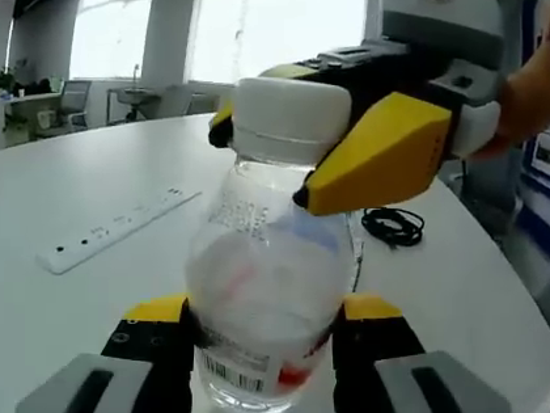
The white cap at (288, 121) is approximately 0.021 meters in width.
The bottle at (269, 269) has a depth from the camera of 0.072 meters.
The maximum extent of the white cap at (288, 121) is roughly 0.029 meters.
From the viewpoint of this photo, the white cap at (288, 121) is 0.065 meters away.
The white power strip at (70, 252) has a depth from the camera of 0.244 meters.
